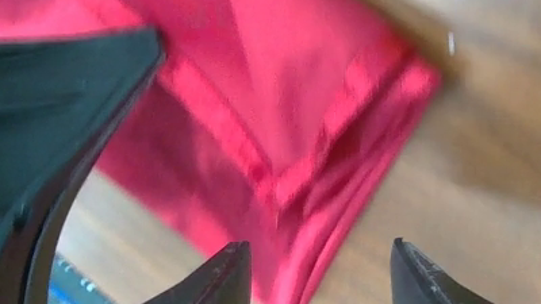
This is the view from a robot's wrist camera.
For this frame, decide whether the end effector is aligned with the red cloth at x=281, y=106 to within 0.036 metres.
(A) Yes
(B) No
A

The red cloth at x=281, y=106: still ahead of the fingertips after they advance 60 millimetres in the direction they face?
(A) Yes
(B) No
B

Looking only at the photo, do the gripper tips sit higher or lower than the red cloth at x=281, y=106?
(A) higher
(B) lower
B

